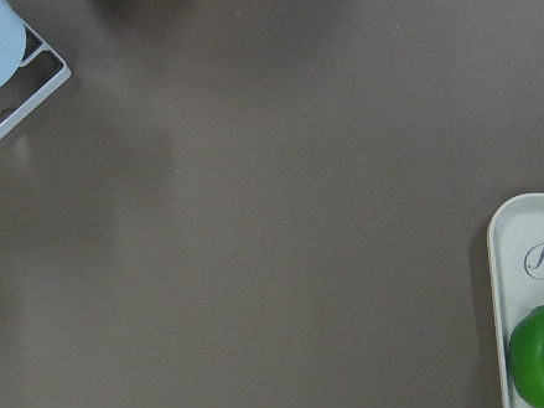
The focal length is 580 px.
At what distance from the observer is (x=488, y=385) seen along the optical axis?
418 mm

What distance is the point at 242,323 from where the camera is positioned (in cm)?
41.5

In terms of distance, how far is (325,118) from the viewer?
453 millimetres

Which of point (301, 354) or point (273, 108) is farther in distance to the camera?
point (273, 108)

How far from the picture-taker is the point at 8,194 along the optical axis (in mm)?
425

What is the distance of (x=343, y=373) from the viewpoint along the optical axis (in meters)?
0.413

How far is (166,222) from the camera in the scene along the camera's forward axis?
0.428 meters

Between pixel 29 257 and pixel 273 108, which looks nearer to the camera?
pixel 29 257

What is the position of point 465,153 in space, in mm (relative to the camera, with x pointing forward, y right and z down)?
(454, 148, -39)

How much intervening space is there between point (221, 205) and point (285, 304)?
0.088m

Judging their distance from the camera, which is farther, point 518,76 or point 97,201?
point 518,76

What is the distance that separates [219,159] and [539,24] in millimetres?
279

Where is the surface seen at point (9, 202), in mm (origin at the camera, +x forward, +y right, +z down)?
(424, -197, -1)

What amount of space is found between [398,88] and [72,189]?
0.263 m

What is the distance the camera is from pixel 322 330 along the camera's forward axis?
41.8 centimetres

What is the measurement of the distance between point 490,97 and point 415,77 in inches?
2.35

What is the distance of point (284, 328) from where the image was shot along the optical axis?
41.7 centimetres

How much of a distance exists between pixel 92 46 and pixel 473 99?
302mm

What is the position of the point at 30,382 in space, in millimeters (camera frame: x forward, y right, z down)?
(397, -172, 127)

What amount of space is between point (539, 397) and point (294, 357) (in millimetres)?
162

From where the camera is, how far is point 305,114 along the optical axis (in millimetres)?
452
